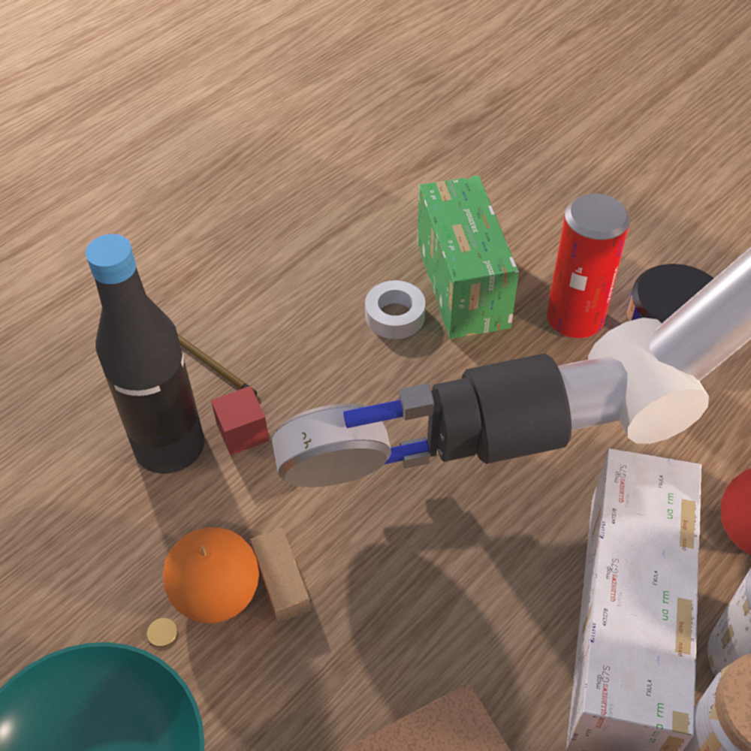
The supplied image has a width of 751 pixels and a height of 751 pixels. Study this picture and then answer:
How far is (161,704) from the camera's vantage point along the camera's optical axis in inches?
27.64

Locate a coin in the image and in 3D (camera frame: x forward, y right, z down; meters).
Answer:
(161, 632), at (0.749, -0.158, 0.191)

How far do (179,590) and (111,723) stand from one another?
10.2cm

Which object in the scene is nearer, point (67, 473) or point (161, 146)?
point (67, 473)

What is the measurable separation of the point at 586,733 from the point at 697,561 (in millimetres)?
140

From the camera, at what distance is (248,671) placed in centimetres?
73.2

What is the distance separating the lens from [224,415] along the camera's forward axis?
0.828 m

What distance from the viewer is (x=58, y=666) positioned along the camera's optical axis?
2.313 ft

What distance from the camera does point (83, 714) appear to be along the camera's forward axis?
0.710 metres

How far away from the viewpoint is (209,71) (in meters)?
1.169

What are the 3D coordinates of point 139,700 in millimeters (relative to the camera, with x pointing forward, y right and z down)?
(709, -166, 228)

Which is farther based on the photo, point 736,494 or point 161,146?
point 161,146

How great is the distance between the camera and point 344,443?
0.711 meters

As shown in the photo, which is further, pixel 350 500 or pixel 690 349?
pixel 350 500

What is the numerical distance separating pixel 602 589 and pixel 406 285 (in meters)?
0.362

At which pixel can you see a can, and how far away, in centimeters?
(328,447), 71.0 centimeters

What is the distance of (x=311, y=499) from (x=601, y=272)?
306 mm

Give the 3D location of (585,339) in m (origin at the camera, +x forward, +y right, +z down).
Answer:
(0.918, 0.191, -0.033)

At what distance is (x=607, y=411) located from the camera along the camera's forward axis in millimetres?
746
